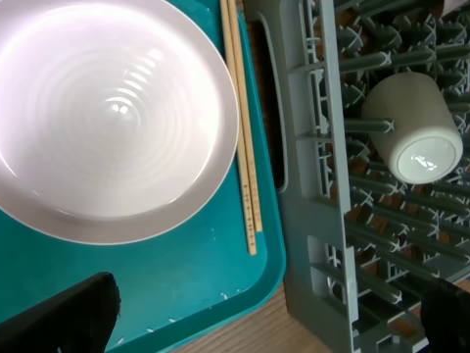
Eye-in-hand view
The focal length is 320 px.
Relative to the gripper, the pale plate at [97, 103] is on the left.
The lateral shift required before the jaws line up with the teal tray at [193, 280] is 72 mm to the left.
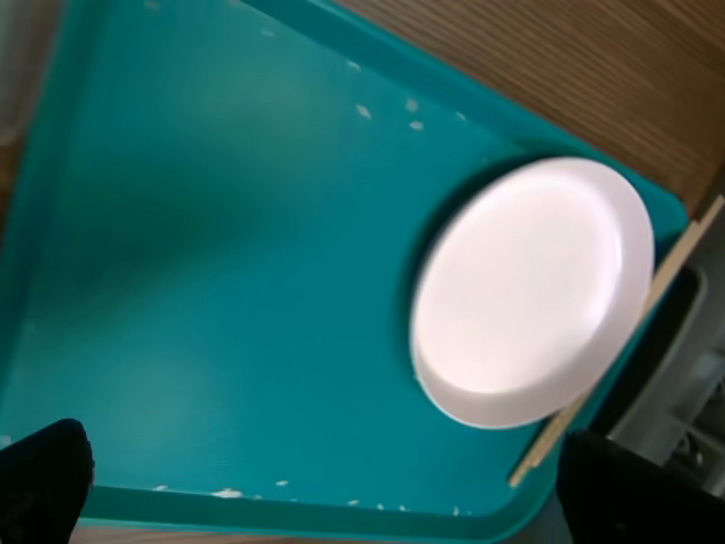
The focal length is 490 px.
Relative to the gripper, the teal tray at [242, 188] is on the left.
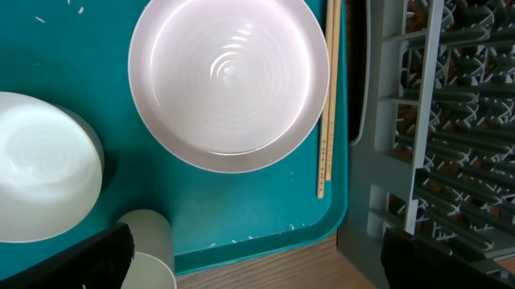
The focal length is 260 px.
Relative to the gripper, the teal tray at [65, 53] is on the left.
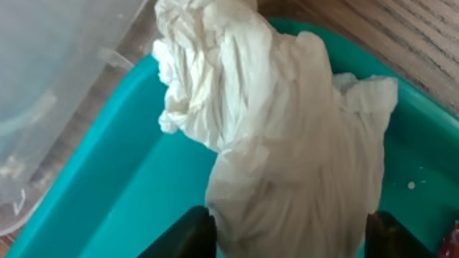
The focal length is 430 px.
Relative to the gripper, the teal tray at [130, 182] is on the left.
